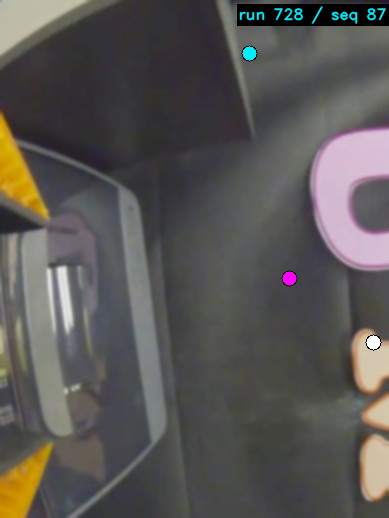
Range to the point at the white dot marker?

About 63.0 cm

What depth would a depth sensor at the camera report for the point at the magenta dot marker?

About 68.6 cm

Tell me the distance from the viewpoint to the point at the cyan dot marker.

About 74.1 cm

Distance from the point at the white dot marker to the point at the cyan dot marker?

About 61.5 cm

